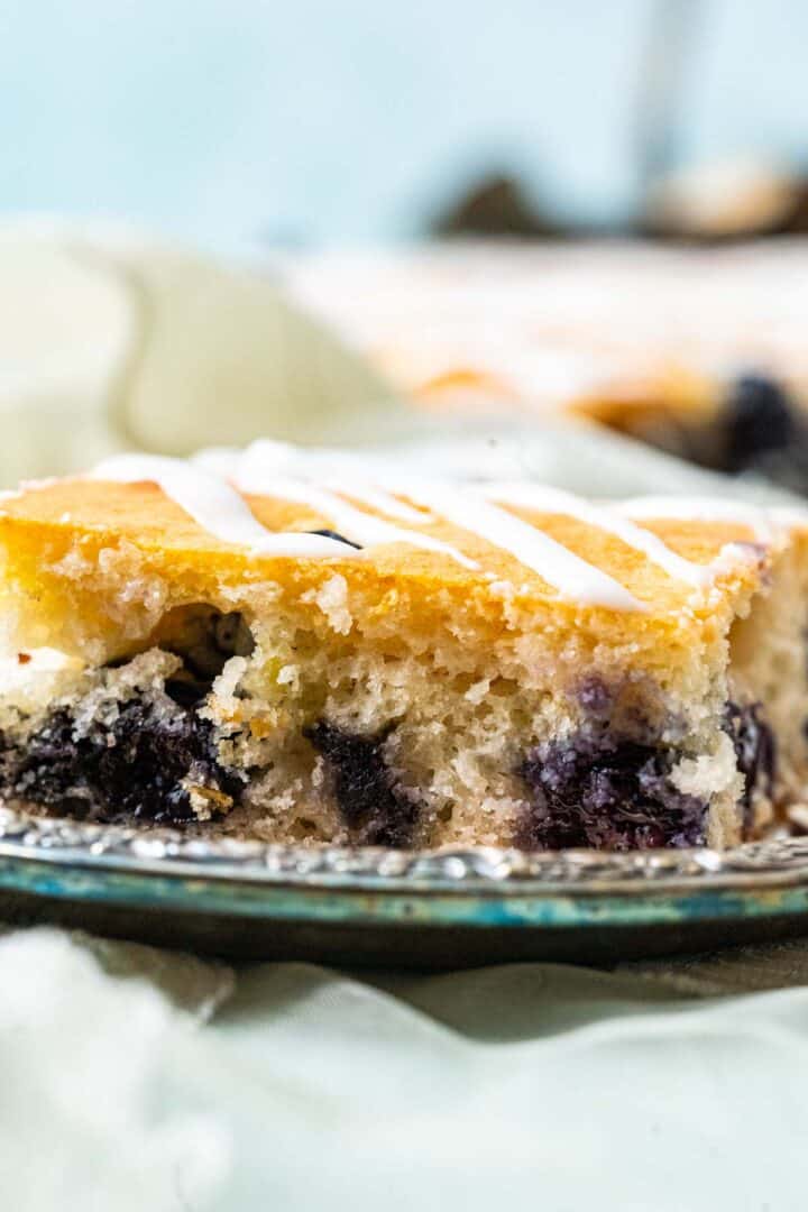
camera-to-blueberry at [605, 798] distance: 7.2 inches
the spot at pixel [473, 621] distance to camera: 7.2 inches
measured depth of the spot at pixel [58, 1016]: 6.4 inches
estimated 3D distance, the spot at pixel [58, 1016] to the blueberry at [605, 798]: 2.0 inches
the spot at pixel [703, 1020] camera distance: 6.5 inches
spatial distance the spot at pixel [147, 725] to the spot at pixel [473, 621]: 1.2 inches
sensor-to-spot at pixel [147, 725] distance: 7.5 inches
